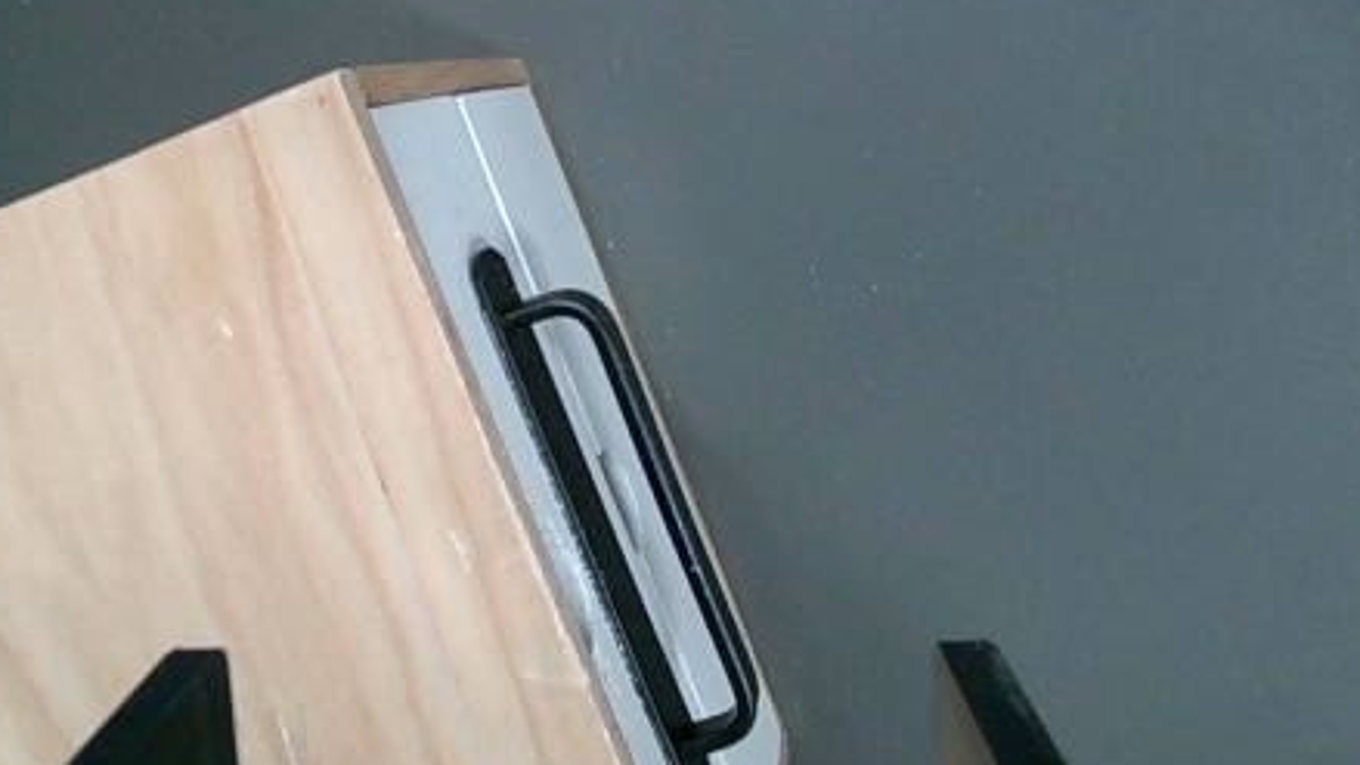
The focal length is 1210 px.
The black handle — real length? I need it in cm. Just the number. 16.7
